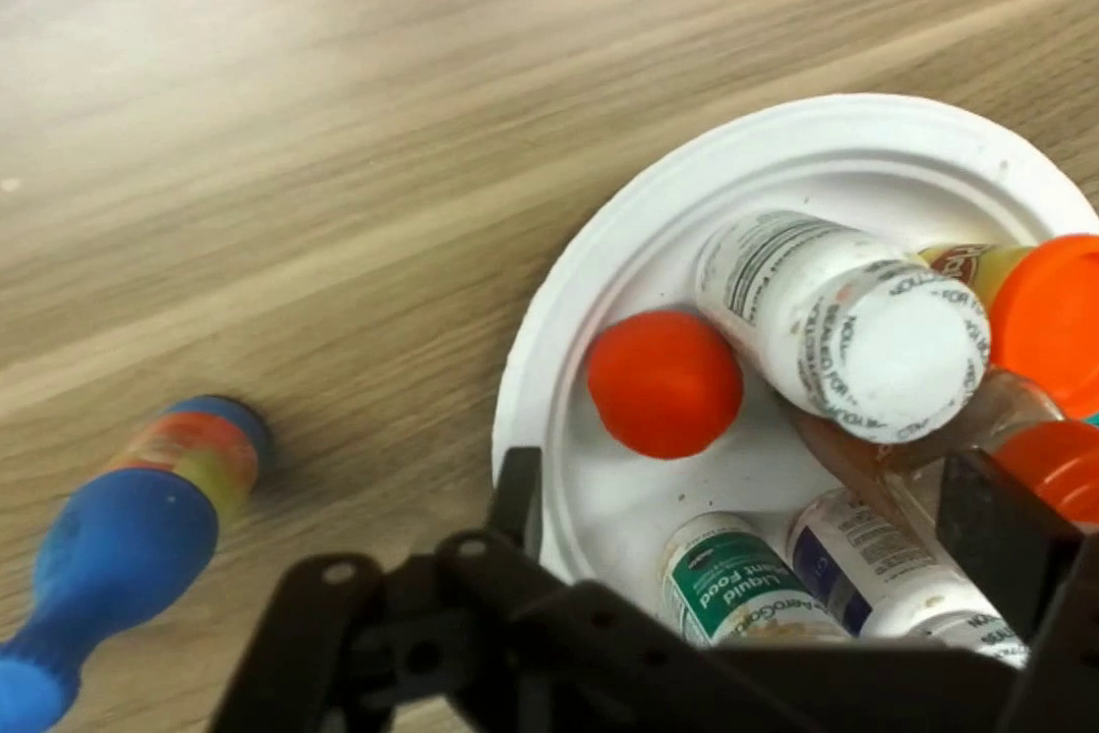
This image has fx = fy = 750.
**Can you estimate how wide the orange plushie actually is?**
about 0.042m

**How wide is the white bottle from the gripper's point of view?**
about 0.043m

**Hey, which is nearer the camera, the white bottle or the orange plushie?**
the white bottle

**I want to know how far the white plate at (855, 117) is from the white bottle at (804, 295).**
about 0.071m

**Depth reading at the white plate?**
about 0.208m

